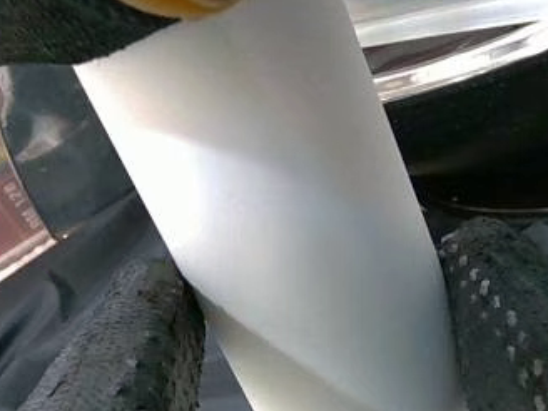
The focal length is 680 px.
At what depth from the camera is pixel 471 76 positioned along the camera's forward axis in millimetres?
327

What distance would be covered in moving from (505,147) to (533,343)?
0.324m

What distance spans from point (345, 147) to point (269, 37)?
15 millimetres

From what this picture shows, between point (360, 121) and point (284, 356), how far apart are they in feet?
0.102

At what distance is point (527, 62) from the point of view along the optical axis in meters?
0.319

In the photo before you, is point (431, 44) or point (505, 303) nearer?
point (505, 303)

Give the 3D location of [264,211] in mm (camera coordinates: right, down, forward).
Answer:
(-1, 1, 77)

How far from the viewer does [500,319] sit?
7.4 centimetres

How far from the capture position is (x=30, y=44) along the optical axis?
6.1 centimetres

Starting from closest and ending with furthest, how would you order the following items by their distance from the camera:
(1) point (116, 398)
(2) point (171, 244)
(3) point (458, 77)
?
(1) point (116, 398) < (2) point (171, 244) < (3) point (458, 77)

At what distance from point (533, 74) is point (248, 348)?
11.04 inches

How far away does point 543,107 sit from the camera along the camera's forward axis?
0.344 metres

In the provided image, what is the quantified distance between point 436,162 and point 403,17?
8.7 cm

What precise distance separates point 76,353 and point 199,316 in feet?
0.067

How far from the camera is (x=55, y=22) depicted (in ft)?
0.186

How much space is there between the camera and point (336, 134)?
3.02 inches

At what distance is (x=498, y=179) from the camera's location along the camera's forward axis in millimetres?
405

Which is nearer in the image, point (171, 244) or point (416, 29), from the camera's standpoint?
point (171, 244)

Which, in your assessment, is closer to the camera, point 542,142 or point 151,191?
point 151,191

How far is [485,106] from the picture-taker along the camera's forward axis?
34.3 centimetres

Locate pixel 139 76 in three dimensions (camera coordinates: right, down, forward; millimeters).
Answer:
(-14, -14, 73)

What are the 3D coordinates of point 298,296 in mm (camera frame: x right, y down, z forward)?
(3, 11, 81)

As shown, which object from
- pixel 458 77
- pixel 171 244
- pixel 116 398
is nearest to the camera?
pixel 116 398
